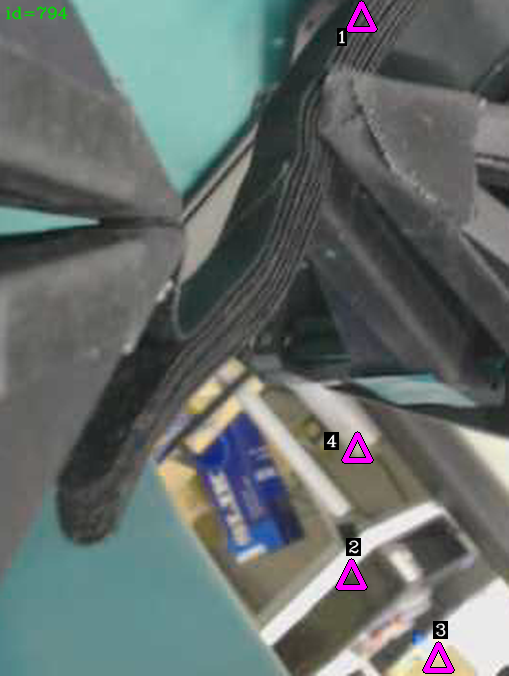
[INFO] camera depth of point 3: 3.09 m
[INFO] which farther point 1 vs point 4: Point 4
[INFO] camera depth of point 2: 2.60 m
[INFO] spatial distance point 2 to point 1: 2.46 m
